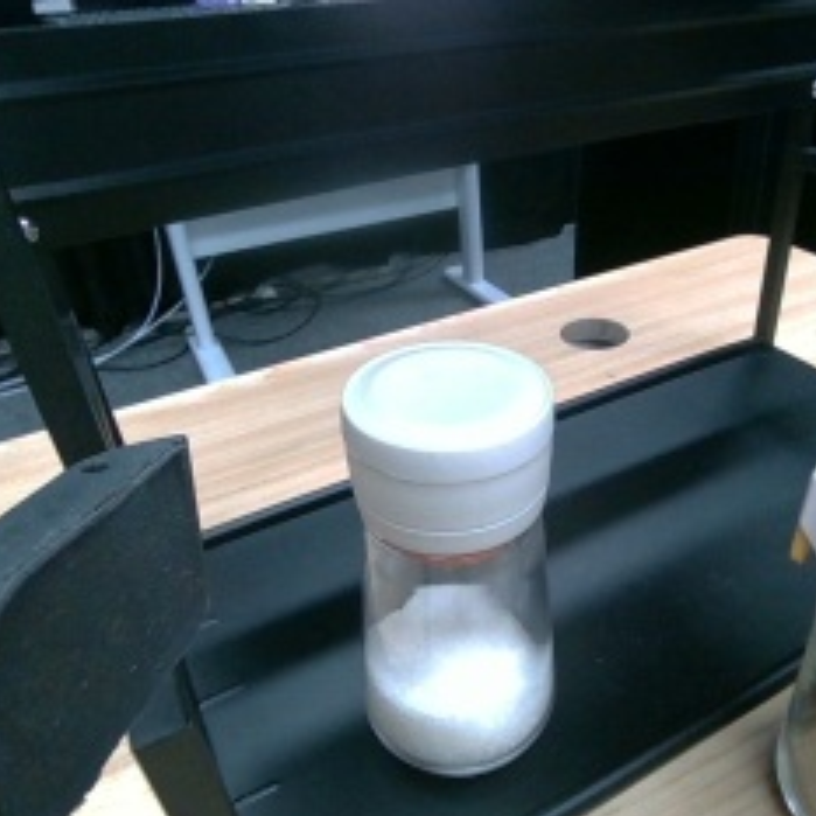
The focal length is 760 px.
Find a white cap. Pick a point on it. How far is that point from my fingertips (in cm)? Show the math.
Where the fingertips would meet: pixel (559, 471), depth ≈ 11.4 cm
White cap: pixel (450, 446), depth ≈ 18.3 cm
Ahead = object depth - fingertip depth = 18.3 - 11.4 = 6.9 cm
Right of the fingertips ≈ -2.0 cm
Down from the fingertips ≈ -0.1 cm
Total distance = sqrt(ahead^2 + right^2 + down^2) = sqrt(6.9^2 + (-2.0)^2 + (-0.1)^2) = 7.2 cm
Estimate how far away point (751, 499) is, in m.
0.37
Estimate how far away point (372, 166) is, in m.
0.30
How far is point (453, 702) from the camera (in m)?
0.23
